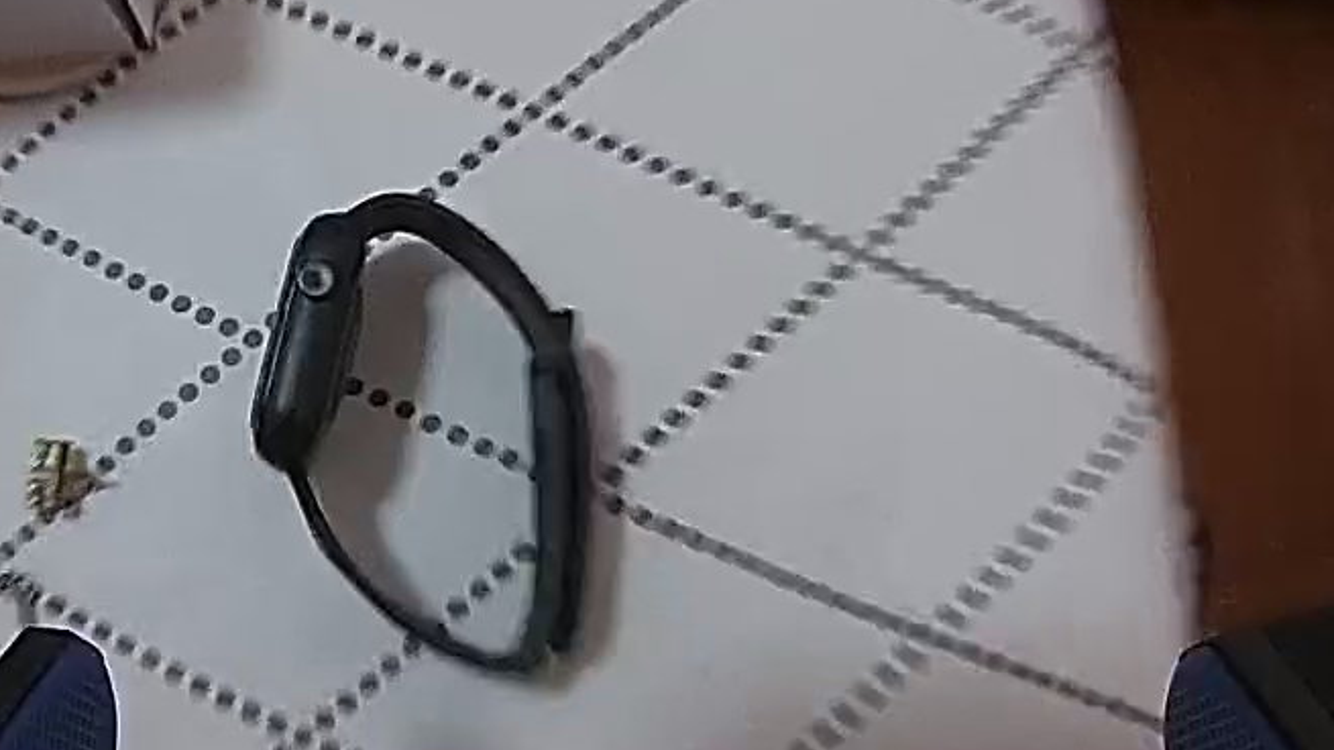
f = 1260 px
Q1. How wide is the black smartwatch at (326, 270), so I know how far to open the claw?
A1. Around 52 mm

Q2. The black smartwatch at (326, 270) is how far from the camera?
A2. Around 184 mm

